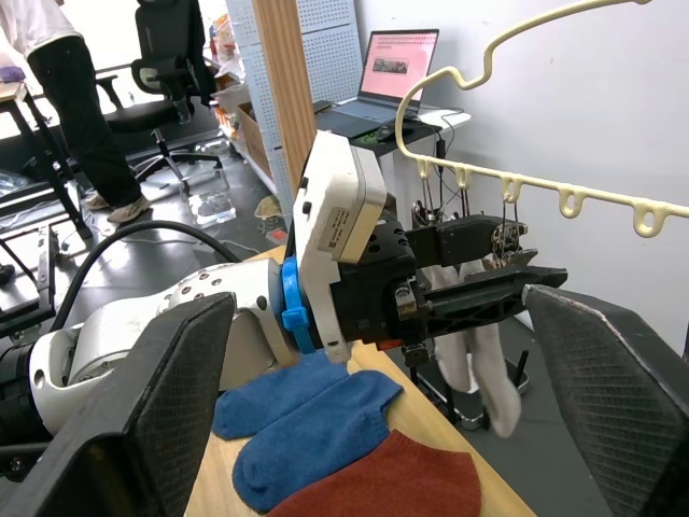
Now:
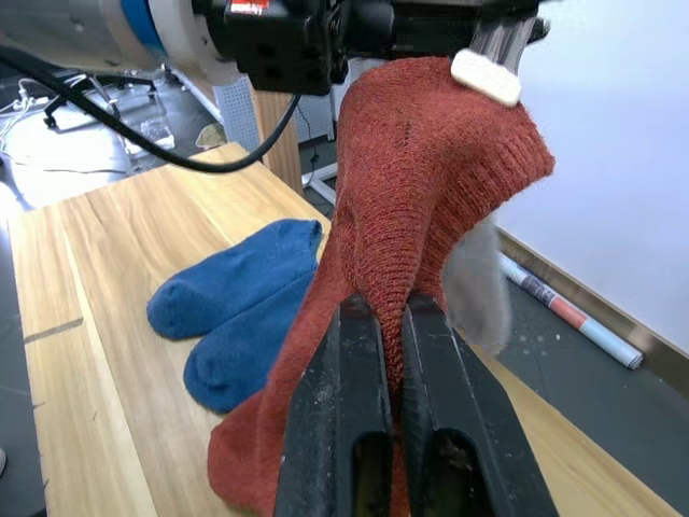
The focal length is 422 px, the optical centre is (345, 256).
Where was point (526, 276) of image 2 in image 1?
hidden
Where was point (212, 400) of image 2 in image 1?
[254, 500]
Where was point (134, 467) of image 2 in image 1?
out of view
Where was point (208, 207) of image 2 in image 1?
hidden
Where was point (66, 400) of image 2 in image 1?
hidden
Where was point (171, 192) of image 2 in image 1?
hidden
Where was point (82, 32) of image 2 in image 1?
moved
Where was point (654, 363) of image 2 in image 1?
out of view
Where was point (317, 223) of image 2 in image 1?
hidden
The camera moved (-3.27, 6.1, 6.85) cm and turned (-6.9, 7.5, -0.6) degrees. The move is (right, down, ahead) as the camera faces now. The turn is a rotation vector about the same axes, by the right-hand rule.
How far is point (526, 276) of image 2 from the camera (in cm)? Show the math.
Match in image 1: hidden, so can't triangulate
Depth: about 120.7 cm
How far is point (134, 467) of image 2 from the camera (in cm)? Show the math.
Match in image 1: out of view, so can't triangulate
Depth: about 26.6 cm
